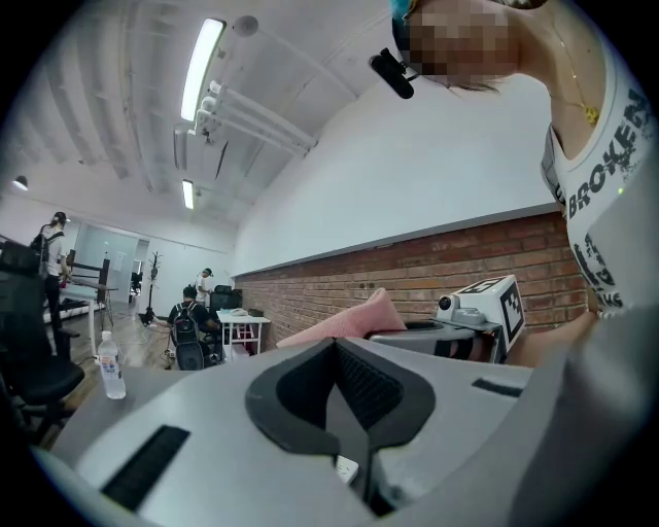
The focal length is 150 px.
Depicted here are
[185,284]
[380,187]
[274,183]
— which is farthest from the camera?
[185,284]

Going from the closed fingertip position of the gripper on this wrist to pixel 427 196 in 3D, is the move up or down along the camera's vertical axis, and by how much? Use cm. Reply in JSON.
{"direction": "up", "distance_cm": 36.3}

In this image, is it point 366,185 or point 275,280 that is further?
point 275,280

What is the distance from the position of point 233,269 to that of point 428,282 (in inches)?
181.43

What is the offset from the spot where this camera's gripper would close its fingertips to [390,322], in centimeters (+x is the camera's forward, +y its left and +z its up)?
(2.3, -4.9, -0.3)

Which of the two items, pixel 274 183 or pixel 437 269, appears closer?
pixel 437 269

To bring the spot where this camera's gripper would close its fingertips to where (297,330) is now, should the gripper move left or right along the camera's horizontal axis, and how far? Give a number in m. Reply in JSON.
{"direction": "left", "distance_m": 0.325}

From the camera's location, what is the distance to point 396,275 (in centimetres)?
82.1

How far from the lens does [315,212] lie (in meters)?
1.326

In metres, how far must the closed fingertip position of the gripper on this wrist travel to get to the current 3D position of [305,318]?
1.371

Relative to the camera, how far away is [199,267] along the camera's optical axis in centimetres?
378.2

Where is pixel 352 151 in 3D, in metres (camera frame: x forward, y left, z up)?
(1.114, -0.190, 0.896)

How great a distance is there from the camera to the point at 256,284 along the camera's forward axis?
8.560ft

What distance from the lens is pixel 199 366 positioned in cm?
147.0

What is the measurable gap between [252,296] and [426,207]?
2.914 m

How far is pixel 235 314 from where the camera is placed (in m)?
1.949

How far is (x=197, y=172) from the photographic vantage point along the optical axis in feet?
6.624

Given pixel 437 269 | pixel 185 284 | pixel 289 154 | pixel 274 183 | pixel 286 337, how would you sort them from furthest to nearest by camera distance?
pixel 185 284, pixel 274 183, pixel 289 154, pixel 286 337, pixel 437 269

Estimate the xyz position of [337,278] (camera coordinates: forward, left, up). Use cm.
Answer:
(116.6, -5.9, -13.1)

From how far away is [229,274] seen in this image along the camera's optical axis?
428.2cm

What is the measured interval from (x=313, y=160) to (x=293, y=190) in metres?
0.440

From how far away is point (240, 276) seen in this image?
3738 mm

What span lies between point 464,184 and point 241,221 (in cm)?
524.9

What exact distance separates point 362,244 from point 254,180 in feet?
9.894

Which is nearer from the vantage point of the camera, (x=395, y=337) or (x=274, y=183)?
(x=395, y=337)

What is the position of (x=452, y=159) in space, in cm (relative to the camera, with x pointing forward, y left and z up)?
(55.2, -59.3, 49.3)

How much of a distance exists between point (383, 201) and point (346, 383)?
35.31 inches
